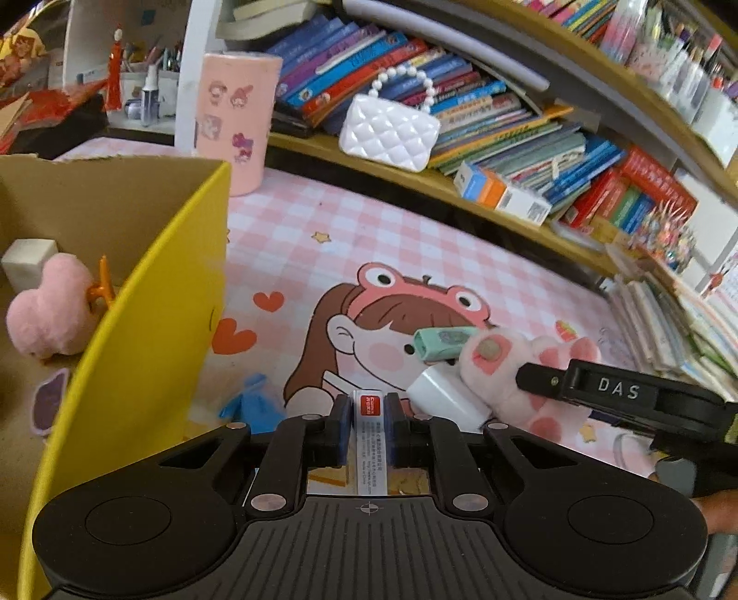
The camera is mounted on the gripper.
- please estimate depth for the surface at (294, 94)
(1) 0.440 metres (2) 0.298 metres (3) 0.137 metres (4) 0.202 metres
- 1
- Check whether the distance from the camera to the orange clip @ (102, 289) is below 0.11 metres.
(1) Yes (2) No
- 2
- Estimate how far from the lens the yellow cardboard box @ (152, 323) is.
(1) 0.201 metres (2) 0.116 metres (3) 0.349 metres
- 2
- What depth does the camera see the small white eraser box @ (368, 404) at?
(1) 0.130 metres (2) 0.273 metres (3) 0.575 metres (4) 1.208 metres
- 1
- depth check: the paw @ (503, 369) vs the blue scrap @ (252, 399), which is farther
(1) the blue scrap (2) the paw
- 2
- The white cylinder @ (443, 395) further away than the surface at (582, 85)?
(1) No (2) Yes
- 1
